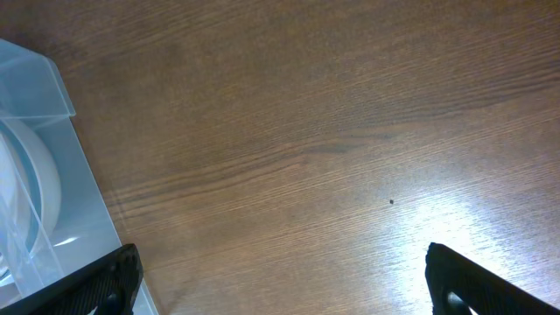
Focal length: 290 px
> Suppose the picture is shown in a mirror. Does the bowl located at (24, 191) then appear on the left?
no
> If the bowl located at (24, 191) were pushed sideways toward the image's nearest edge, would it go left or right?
left
